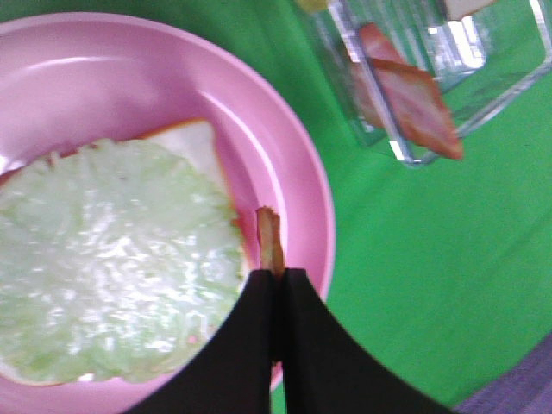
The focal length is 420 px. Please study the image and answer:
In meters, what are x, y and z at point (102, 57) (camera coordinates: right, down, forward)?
(-0.076, -0.058, 0.191)

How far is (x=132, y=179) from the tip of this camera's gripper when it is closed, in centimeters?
9.9

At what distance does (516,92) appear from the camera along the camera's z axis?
0.845ft

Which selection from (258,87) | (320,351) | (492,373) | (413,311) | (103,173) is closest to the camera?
(320,351)

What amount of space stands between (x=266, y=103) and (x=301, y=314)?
0.139 metres

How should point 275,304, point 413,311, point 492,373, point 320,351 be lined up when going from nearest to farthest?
point 320,351 → point 275,304 → point 413,311 → point 492,373

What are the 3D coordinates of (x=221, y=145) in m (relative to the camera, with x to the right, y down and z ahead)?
(-0.027, -0.022, 0.218)

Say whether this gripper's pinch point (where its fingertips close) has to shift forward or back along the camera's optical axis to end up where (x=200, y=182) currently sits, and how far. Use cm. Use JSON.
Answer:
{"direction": "forward", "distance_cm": 8.3}

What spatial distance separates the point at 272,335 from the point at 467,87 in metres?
0.263

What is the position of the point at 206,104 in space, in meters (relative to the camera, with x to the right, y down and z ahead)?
(-0.034, -0.042, 0.213)

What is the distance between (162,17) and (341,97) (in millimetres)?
111

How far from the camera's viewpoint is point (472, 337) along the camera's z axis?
33.4cm

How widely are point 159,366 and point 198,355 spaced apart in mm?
152

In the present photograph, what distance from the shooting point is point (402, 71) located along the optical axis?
18.6cm

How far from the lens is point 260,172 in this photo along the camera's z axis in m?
0.234

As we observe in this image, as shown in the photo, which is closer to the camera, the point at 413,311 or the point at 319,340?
the point at 319,340

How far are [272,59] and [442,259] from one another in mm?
187

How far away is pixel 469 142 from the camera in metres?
0.307

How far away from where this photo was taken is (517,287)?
0.348m

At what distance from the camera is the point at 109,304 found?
0.196 metres

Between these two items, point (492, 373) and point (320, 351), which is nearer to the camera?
point (320, 351)

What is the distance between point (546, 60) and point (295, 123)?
0.563 ft

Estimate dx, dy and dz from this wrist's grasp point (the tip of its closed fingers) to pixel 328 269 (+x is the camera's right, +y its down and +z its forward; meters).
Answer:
(0.030, 0.013, 0.115)

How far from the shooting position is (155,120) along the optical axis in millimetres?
210

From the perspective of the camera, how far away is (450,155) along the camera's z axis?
182 mm

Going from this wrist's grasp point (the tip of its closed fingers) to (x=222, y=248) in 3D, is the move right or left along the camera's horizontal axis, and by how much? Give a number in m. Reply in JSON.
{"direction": "left", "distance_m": 0.026}

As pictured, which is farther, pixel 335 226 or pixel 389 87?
pixel 335 226
